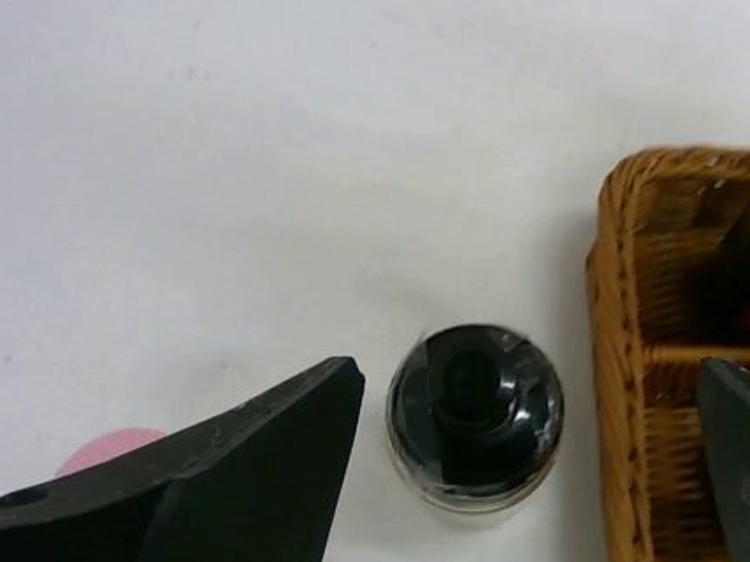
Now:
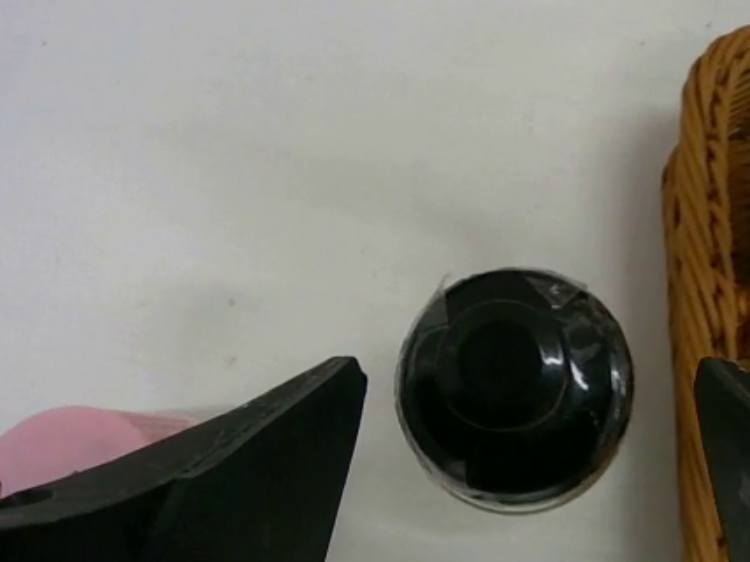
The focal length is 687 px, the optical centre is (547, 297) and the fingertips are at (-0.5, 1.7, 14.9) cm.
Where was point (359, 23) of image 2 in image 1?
[337, 139]
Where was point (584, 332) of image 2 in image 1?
[527, 368]
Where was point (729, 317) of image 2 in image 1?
[637, 366]
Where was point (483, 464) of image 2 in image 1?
[454, 463]
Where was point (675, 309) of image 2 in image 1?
[598, 367]
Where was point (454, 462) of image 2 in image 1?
[432, 462]
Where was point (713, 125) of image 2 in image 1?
[623, 223]
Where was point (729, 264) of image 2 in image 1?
[636, 325]
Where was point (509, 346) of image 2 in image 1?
[479, 368]
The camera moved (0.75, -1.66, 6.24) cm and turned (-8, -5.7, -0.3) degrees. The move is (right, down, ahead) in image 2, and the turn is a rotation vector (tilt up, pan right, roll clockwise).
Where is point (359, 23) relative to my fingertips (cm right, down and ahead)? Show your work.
Match in image 1: (337, 139)
Lens distortion: small
With the camera's turn undone = (337, 139) rotated by (8, 5.7, 0.3) degrees = (404, 38)
Parallax in x = 404 - 359 = 45 px
Pixels from centre = 404 - 547 = -143 px
Depth = (focal length * move right - pixels from centre * move ahead) / parallax = (687 * 0.75 - (-143) * 6.24) / 45 = (515.25 - (-892.32)) / 45 = 1407.57 / 45 = 31.3 cm
Right of the camera: about -8.7 cm
Down from the camera: about -12.6 cm
From the fingertips = (right, down, depth) - fingertips = (-8.7, -12.6, 31.3) - (-0.5, 1.7, 14.9) = (-8.2, -14.3, 16.4) cm
Is that point where the fingertips would close? no
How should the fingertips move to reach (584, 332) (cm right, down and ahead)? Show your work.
Match in image 1: (527, 368)
Lens distortion: small
With the camera's turn undone = (527, 368) rotated by (8, 5.7, 0.3) degrees = (595, 272)
Parallax in y = 272 - 332 = -60 px
Pixels from centre = 272 - 297 = -25 px
Depth = (focal length * move down - pixels from centre * move ahead) / parallax = (687 * (-1.66) - (-25) * 6.24) / (-60) = (-1140.42 - (-156)) / (-60) = -984.42 / (-60) = 16.4 cm
Right of the camera = (x - centre x) * depth / focal length = (584 - 547) * 16.4 / 687 = 0.9 cm
Down from the camera = (y - centre y) * depth / focal length = (332 - 297) * 16.4 / 687 = 0.8 cm
From the fingertips = (right, down, depth) - fingertips = (0.9, 0.8, 16.4) - (-0.5, 1.7, 14.9) = (1.4, -0.9, 1.5) cm
Is that point where the fingertips would close? no
